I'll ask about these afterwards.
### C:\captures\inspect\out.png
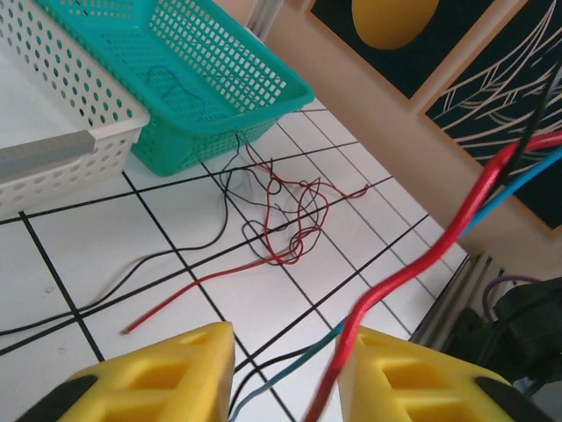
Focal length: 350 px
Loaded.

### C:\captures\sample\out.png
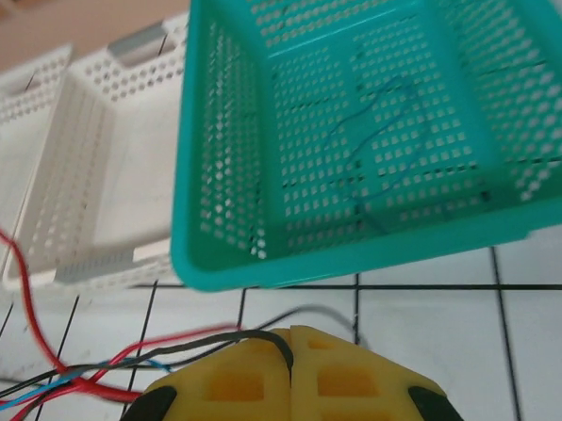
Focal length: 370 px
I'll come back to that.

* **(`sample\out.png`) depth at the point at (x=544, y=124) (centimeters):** 22.8
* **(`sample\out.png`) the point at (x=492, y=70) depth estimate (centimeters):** 28.3
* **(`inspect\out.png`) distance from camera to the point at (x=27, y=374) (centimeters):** 22.2
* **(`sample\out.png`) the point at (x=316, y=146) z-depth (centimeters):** 36.7
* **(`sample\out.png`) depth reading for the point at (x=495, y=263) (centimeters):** 26.6
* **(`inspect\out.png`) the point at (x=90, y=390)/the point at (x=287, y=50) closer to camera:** point at (x=90, y=390)
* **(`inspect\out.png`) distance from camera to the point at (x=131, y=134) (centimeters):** 31.3
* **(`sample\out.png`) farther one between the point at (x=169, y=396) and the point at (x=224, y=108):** point at (x=224, y=108)
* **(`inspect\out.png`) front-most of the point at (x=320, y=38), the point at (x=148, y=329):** point at (x=148, y=329)
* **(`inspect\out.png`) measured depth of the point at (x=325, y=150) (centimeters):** 61.7
